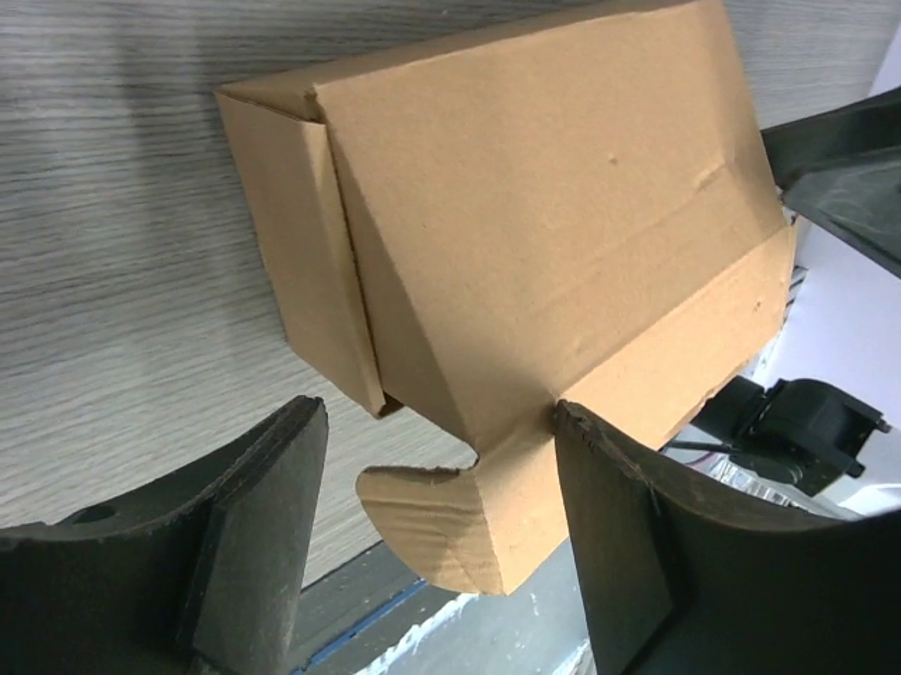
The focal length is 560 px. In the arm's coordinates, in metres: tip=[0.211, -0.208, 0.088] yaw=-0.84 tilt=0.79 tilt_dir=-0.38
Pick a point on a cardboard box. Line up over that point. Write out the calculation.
Cardboard box: at (517, 217)
Going straight down, the gripper lands at: (439, 408)
Gap right in the image ~ 0.031 m
Gap up in the image ~ 0.045 m
Image right, in the arm's axes = (cos(yaw), sin(yaw)) = (cos(-0.84), sin(-0.84)) = (0.667, -0.745)
Image up, in the arm's axes = (-sin(yaw), cos(yaw)) = (0.745, 0.667)
Move = gap right * image right + gap up * image up = 0.031 * (0.667, -0.745) + 0.045 * (0.745, 0.667) = (0.054, 0.007) m
Goal = tip + move = (0.211, -0.208) + (0.054, 0.007) = (0.265, -0.201) m
Length of the move = sqrt(0.054**2 + 0.007**2) = 0.054 m
Lined up before moving (within 0.02 m)? 0.054 >= 0.02, so no
